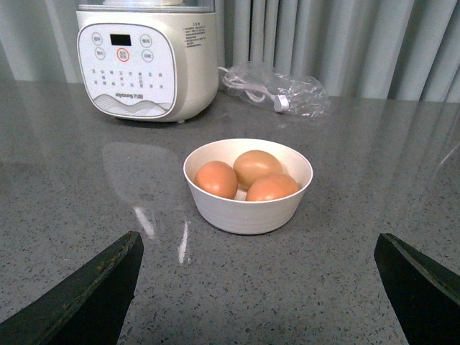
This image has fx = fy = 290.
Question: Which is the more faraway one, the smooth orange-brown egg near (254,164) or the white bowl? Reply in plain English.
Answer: It would be the smooth orange-brown egg.

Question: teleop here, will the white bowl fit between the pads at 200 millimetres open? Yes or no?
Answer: yes

